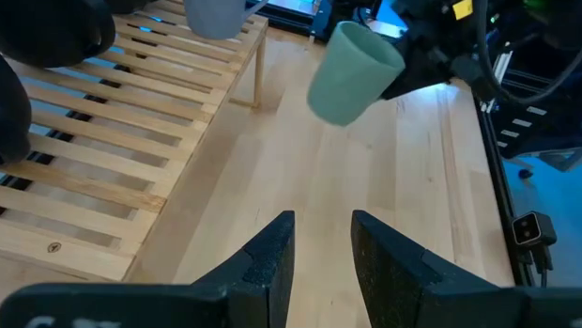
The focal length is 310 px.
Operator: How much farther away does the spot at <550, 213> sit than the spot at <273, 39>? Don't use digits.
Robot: Eighty-nine centimetres
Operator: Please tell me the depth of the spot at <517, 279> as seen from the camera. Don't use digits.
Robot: Forty-five centimetres
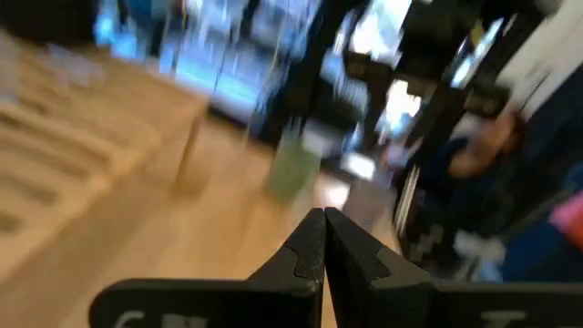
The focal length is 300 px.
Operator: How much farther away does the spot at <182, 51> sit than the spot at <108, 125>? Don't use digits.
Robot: Two hundred fourteen centimetres
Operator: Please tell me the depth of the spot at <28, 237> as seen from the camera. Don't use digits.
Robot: Sixteen centimetres
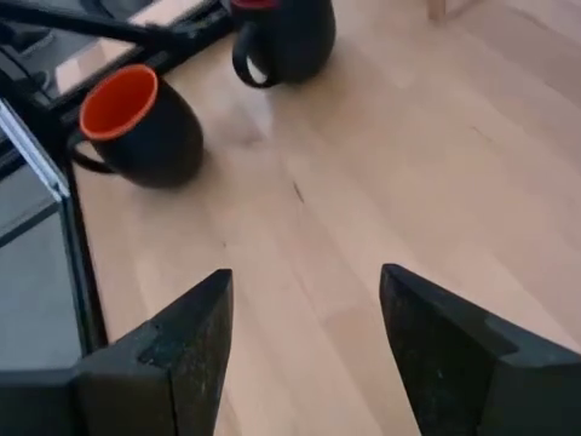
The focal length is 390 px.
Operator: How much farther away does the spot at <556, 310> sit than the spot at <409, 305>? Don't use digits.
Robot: Eighteen centimetres
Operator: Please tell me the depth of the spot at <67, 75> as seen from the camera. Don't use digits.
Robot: Sixty centimetres
